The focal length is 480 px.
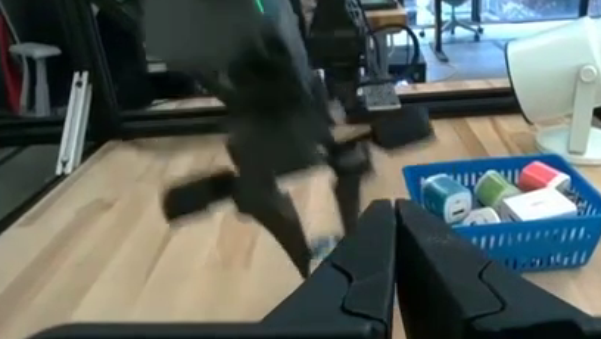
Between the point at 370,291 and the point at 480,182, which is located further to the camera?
the point at 480,182

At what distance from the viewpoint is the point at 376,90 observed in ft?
2.38

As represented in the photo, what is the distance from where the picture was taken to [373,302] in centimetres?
6.3

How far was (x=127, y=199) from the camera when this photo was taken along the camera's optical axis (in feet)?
1.88

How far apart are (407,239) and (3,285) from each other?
46.4 cm

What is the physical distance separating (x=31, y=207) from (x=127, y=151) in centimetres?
15.5

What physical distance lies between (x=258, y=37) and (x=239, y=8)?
0.02m

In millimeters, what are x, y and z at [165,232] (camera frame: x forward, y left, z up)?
(500, 132, -61)

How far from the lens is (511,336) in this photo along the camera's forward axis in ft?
0.15

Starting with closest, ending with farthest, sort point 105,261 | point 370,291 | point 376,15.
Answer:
point 370,291, point 105,261, point 376,15

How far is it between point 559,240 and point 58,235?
1.554 ft

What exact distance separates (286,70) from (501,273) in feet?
0.69

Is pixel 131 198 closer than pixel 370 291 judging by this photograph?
No

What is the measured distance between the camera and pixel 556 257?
0.37 m

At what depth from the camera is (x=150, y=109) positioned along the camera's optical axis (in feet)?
2.66

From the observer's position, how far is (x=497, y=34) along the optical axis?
12.898 feet

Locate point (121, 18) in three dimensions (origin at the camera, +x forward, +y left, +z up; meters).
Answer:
(0.698, 0.251, 0.215)

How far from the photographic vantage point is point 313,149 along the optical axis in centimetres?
26.2

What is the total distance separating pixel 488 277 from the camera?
0.220 feet

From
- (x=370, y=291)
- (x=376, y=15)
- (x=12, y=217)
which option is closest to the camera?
(x=370, y=291)

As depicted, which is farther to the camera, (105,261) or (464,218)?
(105,261)

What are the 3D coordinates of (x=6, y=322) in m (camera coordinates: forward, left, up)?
(0.406, 0.227, -0.118)
